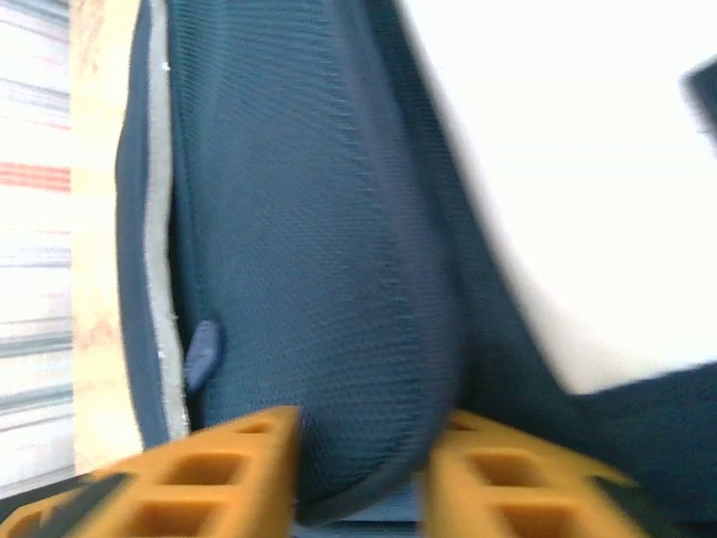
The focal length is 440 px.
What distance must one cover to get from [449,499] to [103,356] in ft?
1.75

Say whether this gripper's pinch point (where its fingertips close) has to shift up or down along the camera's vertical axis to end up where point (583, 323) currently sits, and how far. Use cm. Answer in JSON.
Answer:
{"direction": "up", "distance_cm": 2.5}

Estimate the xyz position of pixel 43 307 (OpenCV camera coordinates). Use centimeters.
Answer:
(-40.7, 5.1, 55.6)

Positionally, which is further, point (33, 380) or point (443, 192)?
point (33, 380)

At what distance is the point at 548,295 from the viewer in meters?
0.09

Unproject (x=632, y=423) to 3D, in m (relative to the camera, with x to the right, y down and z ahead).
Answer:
(0.045, 0.026, 0.072)

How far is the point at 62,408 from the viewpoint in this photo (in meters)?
0.57

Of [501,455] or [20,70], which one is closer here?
[501,455]

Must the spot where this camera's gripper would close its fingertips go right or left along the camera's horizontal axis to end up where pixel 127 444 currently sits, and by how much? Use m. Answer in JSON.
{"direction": "left", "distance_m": 0.246}

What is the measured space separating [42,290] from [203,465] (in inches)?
24.17

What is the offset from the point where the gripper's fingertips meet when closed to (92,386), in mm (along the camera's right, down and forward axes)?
(-326, 108, 432)

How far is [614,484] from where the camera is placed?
2.43 inches

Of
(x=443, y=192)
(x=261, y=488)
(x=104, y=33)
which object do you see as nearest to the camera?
(x=261, y=488)

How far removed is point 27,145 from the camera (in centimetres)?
53.9

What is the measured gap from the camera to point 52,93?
0.55m

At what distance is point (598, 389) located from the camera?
0.255 ft

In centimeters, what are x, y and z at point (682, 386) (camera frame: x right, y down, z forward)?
(5.1, 1.9, 6.9)

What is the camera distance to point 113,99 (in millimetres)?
451

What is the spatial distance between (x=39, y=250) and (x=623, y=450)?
2.164 ft

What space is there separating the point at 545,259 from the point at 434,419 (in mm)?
37

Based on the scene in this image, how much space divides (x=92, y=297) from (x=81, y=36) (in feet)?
1.03

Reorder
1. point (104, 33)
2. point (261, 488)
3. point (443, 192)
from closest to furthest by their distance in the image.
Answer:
point (261, 488)
point (443, 192)
point (104, 33)

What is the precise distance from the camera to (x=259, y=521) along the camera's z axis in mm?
59

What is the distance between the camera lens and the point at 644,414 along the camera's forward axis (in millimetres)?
71

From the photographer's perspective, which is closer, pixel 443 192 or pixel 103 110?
pixel 443 192

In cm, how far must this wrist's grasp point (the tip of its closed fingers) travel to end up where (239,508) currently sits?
4.1
